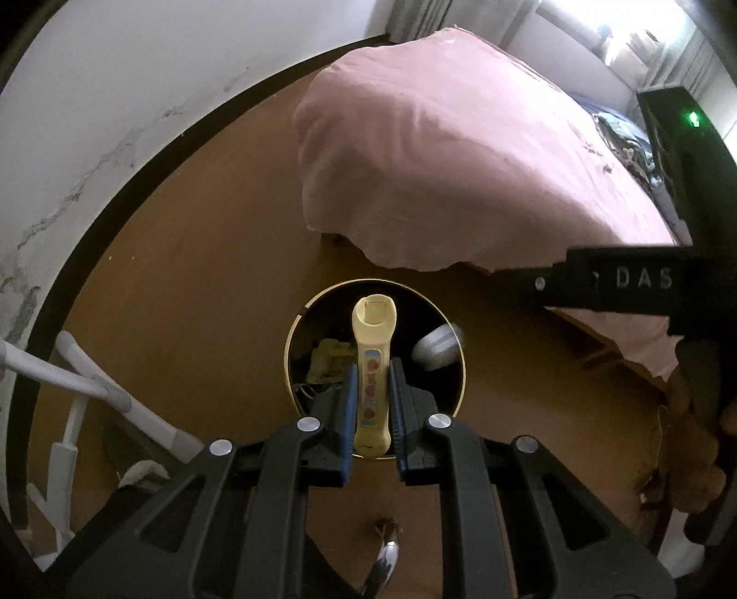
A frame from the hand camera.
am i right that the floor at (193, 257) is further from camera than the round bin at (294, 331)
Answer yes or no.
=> Yes
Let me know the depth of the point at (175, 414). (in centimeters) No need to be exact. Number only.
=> 43
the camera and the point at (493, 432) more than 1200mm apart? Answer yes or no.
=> No
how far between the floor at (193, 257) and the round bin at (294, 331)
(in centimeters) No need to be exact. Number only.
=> 44
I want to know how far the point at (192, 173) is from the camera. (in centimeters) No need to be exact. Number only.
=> 69
